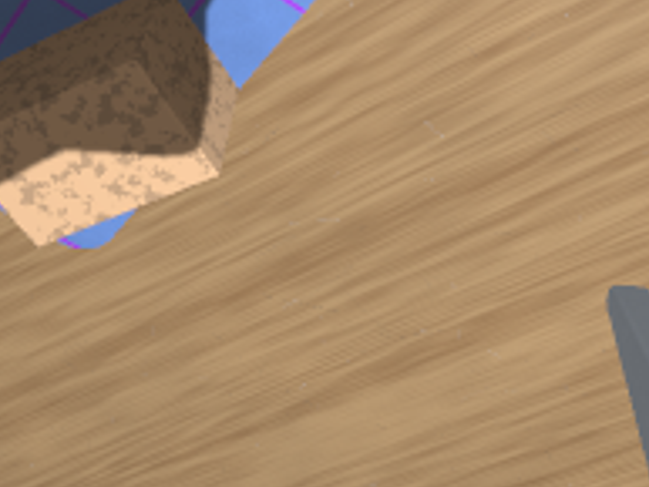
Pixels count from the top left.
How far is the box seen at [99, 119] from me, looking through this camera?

28.7 centimeters.

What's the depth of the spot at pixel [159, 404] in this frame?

43.4 centimeters.

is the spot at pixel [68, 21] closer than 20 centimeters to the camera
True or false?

False.

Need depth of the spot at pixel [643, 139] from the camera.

33.6 centimeters.

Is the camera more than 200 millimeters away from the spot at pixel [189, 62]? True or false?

True.

